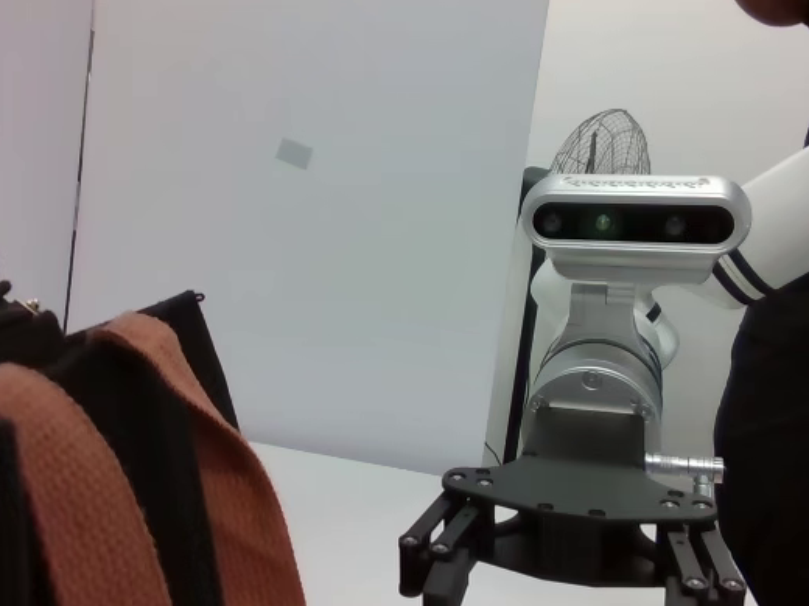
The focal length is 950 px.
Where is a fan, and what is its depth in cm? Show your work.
Pixel: (607, 143)
Edge pixels: (567, 141), (646, 142)
Span in the image = sqrt((646 - 567)^2 + (142 - 141)^2) = 79 px
True span ≈ 17.6 cm
Distance = focal length * true span / span in the image = 950 * 17.6 / 79 = 211.6 cm
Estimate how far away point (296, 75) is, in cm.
81.2
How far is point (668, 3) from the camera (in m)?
2.110
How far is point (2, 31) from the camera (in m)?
0.757
